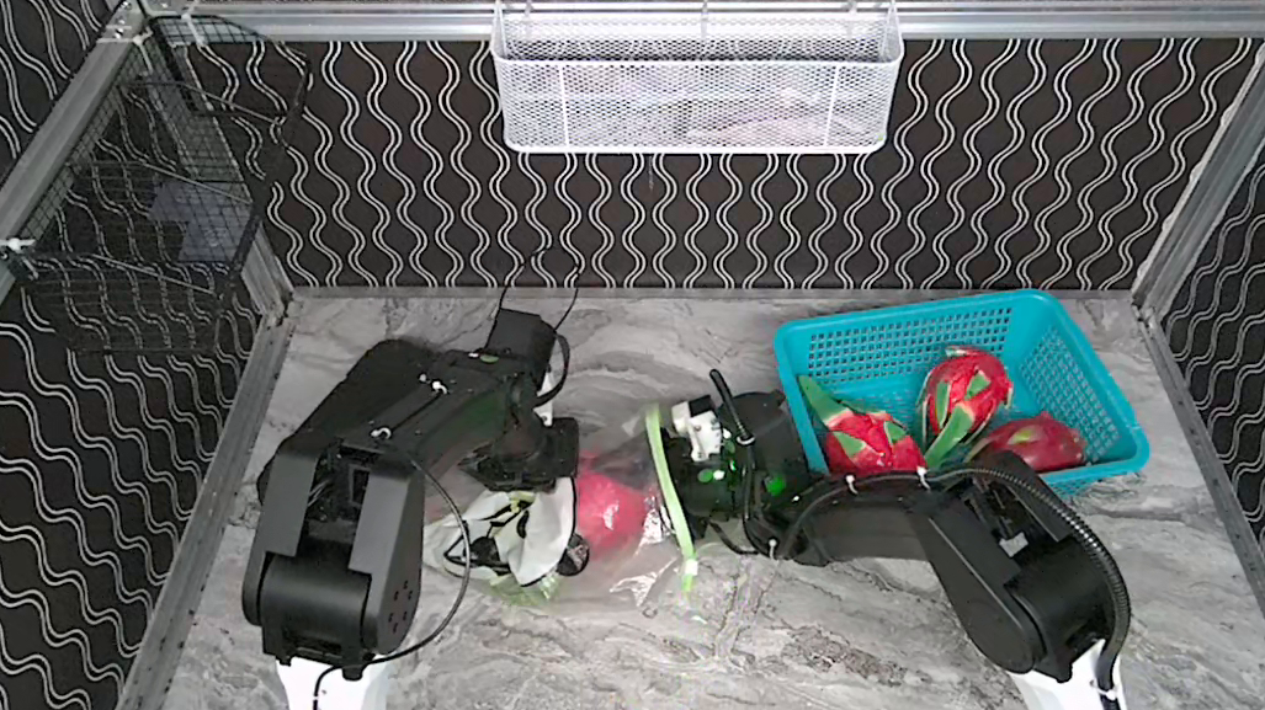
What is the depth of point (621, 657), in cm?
91.8
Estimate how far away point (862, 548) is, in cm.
73.0
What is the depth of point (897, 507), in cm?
67.0
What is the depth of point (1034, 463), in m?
0.978
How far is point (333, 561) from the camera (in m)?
0.566
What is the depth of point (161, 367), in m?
1.017
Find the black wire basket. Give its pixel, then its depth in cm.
(159, 198), 92.7 cm
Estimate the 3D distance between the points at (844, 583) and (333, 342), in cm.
70.2
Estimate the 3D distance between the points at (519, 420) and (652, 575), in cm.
20.5
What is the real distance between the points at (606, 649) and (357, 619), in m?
0.413
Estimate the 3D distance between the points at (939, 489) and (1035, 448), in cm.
38.7
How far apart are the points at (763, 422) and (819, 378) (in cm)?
29.1
